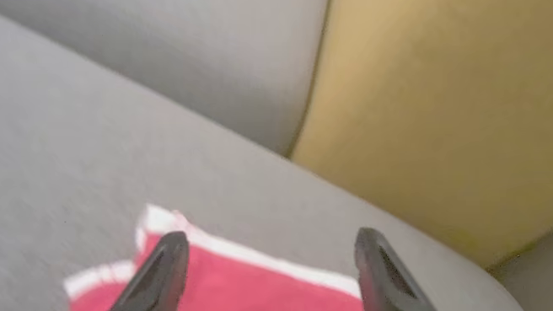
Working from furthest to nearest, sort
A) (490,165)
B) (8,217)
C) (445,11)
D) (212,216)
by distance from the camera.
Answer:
(490,165)
(445,11)
(212,216)
(8,217)

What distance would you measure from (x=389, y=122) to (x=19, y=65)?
33.6 cm

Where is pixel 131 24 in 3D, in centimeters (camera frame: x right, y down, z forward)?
(-15.9, -14.3, 47.2)

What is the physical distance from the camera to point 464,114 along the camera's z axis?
0.42 metres

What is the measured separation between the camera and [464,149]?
44.6cm

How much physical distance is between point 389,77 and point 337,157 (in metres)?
0.11

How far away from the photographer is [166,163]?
27.9 cm

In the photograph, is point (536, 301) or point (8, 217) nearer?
point (8, 217)

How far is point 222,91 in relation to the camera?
508 mm

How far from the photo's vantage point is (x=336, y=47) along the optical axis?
1.700 feet

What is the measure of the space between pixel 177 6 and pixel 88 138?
27.7cm

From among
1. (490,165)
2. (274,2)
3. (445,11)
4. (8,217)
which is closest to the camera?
(8,217)

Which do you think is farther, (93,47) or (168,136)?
(93,47)

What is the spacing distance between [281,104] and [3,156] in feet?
1.19

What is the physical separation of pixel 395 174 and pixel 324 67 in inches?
6.12

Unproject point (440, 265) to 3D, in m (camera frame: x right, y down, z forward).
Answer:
(0.157, 0.105, 0.392)

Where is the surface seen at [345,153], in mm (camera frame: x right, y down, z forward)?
(79, -1, 485)

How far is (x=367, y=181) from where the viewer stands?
497 mm

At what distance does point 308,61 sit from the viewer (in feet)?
1.92

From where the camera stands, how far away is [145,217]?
239mm

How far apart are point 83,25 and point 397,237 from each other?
394 millimetres

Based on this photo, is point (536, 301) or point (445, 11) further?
point (536, 301)

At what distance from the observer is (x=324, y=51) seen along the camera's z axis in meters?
0.56
